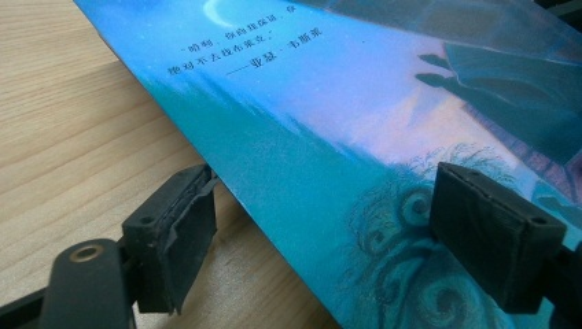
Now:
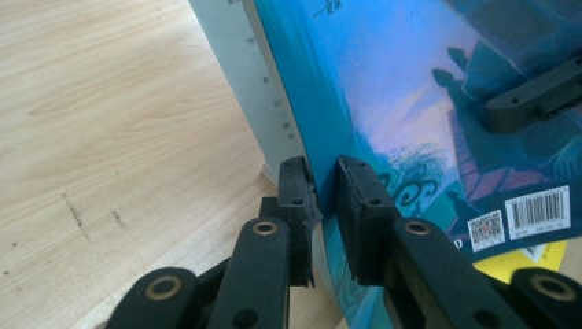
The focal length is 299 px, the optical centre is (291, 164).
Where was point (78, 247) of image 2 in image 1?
out of view
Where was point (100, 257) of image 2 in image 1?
out of view
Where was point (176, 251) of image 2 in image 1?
out of view
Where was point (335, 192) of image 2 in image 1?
moved
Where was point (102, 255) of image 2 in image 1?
out of view
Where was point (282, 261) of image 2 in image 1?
on the gripper
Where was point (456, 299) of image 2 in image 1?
on the gripper
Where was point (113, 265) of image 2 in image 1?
out of view
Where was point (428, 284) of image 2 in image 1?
on the gripper
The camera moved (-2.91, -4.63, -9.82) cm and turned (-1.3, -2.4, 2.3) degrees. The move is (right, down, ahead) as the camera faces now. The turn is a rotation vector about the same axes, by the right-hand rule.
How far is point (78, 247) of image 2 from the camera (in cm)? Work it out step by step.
Match in image 1: out of view, so can't triangulate
Depth ≈ 19.6 cm
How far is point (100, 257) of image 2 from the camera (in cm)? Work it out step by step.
Match in image 1: out of view, so can't triangulate
Depth ≈ 19.5 cm
